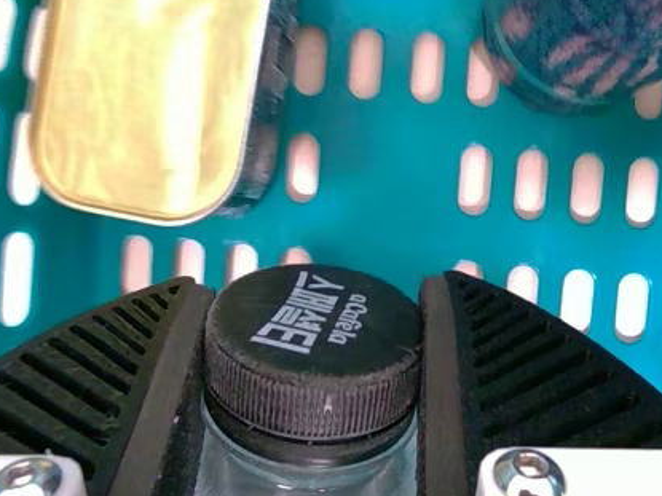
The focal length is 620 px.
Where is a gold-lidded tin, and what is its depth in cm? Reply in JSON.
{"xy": [171, 23], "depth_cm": 15.6}
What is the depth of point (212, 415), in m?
0.107
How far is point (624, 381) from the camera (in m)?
0.090
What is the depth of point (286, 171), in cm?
20.6
